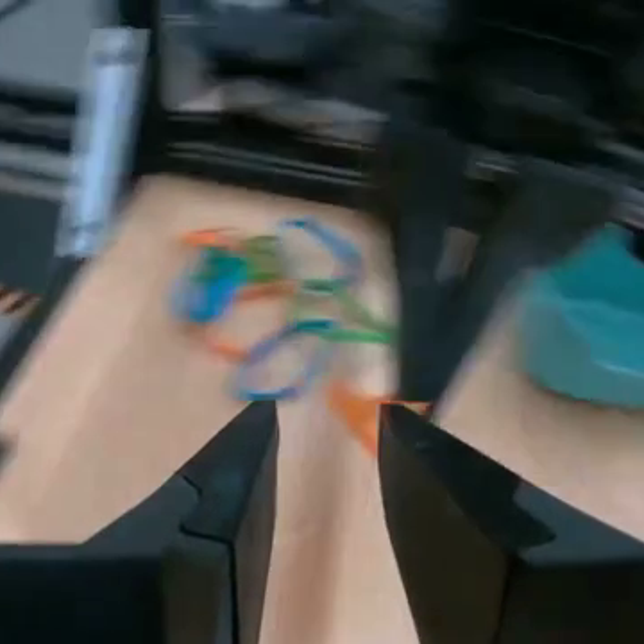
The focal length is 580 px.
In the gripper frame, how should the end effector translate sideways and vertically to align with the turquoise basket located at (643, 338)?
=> The gripper should go 225 mm to the right and 84 mm down.
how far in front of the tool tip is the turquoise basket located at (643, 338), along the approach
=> Close to 252 mm.
